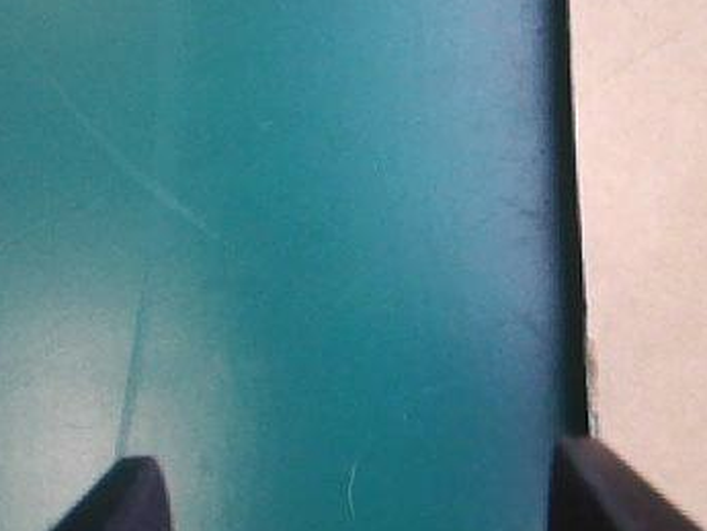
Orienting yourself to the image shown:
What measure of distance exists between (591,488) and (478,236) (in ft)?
0.653

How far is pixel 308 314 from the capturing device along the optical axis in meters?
0.302

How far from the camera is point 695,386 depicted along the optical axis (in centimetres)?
28.9

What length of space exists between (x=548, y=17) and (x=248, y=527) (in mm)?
175

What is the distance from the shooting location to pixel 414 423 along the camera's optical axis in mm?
297

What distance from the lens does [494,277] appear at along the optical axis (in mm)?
297

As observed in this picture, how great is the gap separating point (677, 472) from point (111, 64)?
20.7 cm

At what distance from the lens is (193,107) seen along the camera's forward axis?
31.0 cm

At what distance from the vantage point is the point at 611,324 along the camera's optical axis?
0.292 m

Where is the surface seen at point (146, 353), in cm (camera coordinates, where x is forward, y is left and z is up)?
(30.7, 6.3, -2.7)

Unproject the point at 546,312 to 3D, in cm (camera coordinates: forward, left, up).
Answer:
(29.5, -5.6, -1.4)

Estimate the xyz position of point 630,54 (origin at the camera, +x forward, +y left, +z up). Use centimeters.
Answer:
(29.6, -8.1, 6.2)

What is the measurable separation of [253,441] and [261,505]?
0.062 feet

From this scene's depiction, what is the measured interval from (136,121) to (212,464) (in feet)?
0.351

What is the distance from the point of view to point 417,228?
0.985 ft

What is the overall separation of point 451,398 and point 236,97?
0.112 meters

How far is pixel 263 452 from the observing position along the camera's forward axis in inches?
11.88

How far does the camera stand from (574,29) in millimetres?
298
